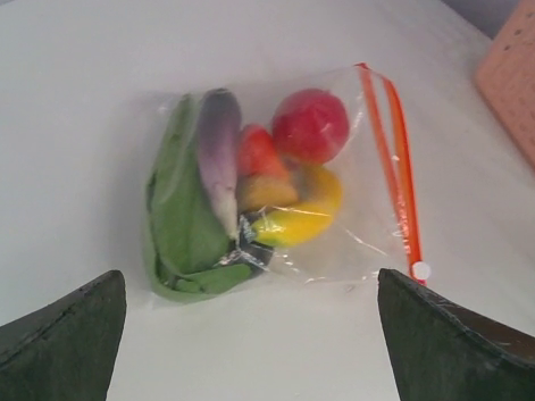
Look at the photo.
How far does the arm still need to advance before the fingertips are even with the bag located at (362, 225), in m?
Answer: 0.222 m
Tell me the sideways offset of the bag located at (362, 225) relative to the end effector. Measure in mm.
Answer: Right: 116 mm
